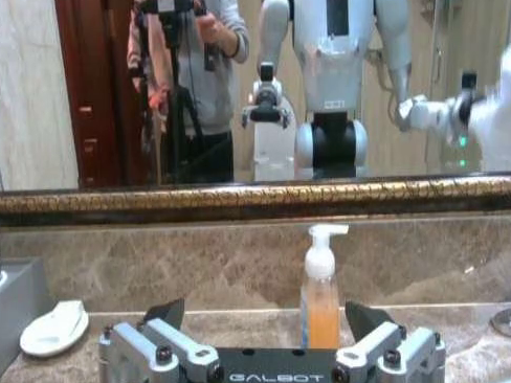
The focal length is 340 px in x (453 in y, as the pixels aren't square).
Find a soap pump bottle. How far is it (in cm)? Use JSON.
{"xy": [324, 289], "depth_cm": 38.8}
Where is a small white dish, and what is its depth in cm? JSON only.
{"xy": [56, 327], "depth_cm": 45.2}
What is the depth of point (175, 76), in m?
1.22
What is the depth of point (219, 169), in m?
1.32
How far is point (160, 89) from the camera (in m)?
1.25
